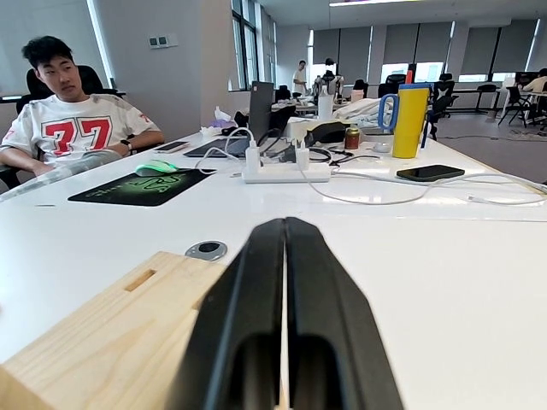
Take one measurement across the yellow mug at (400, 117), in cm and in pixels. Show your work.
Actual size: about 12.3 cm
Edges: (379, 114), (423, 122)
Apparent size = sqrt((423 - 379)^2 + (122 - 114)^2) = 45 px
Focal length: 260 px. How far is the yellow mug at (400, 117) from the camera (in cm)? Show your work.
Distance = focal length * actual size / apparent size = 260 * 12.3 / 45 = 71.1 cm
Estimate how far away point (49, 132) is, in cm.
124.6
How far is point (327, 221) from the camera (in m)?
0.43
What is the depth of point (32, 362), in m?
0.19
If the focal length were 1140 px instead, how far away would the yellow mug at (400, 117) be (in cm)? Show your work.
Distance = focal length * actual size / apparent size = 1140 * 12.3 / 45 = 311.6 cm
